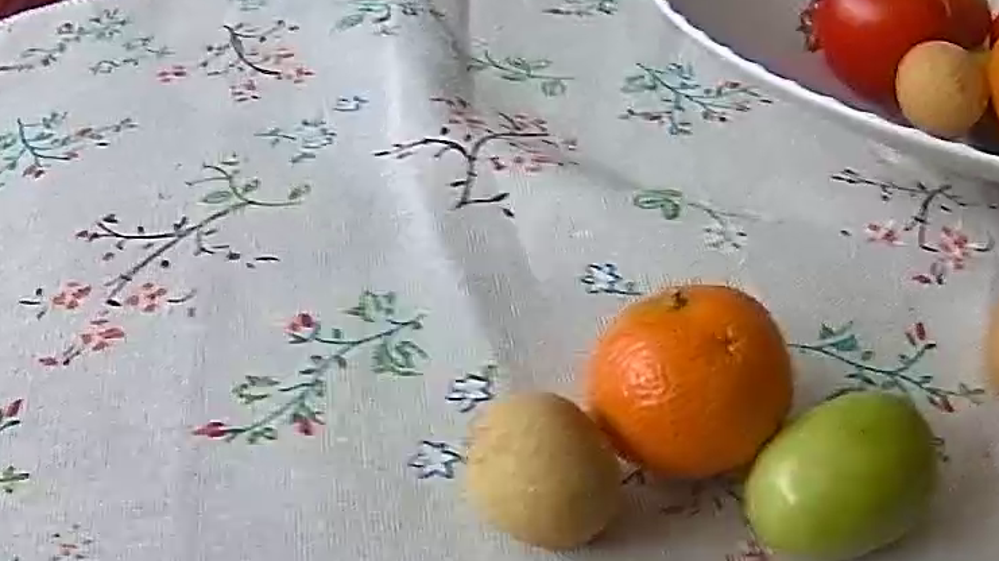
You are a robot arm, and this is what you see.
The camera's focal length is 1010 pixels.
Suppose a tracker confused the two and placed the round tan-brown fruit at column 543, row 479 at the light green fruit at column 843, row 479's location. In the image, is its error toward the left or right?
Right
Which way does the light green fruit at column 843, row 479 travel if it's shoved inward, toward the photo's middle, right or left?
Left
